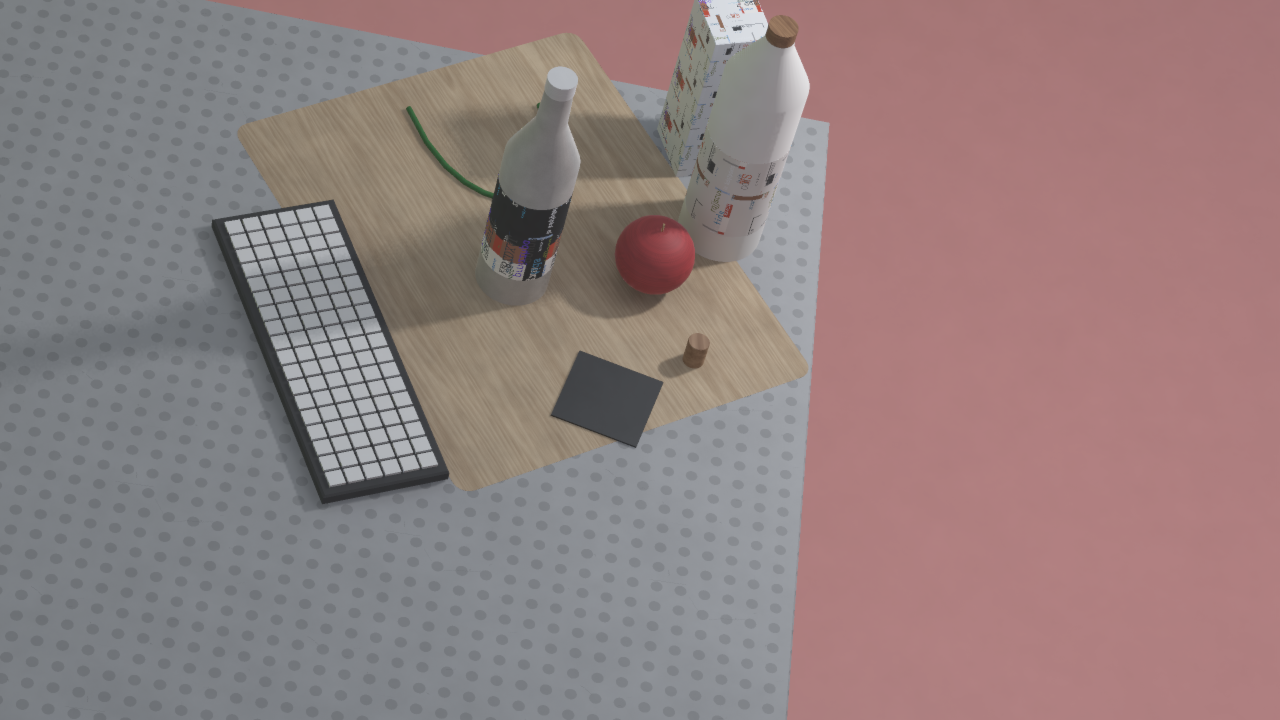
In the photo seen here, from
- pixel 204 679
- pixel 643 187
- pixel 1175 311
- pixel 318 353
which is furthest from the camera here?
pixel 1175 311

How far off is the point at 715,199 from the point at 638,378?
0.678ft

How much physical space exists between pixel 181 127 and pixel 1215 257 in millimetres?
1796

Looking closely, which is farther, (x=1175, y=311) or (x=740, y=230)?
(x=1175, y=311)

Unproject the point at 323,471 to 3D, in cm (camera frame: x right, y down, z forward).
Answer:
(-30.5, 10.8, 355.2)

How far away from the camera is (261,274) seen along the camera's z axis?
3.688 metres

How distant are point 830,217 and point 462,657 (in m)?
1.649

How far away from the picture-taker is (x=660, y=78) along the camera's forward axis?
5089 millimetres

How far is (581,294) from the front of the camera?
12.378ft

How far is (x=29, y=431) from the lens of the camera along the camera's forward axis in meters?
3.533

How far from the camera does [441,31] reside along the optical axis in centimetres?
506.5

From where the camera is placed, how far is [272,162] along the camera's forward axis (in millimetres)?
3804

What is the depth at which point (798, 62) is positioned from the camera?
3660 mm

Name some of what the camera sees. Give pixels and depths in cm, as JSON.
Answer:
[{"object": "tile", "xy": [607, 399], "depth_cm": 369.1}, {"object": "cylinder", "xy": [696, 350], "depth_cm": 371.7}]

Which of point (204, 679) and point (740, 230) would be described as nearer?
point (204, 679)

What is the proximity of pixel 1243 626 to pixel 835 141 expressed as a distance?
90.2 cm

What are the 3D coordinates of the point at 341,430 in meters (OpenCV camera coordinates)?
(-0.290, 0.069, 3.584)

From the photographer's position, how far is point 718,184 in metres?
3.754
